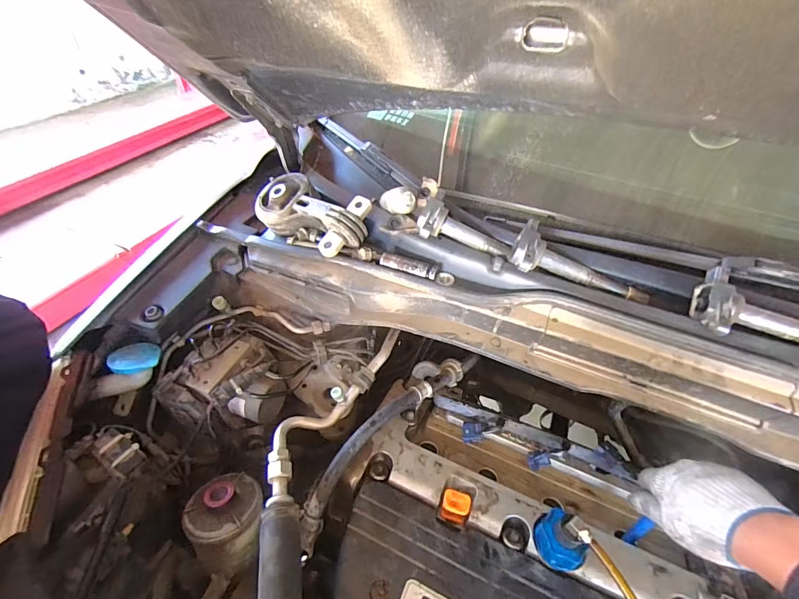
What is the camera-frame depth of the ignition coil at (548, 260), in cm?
46.3
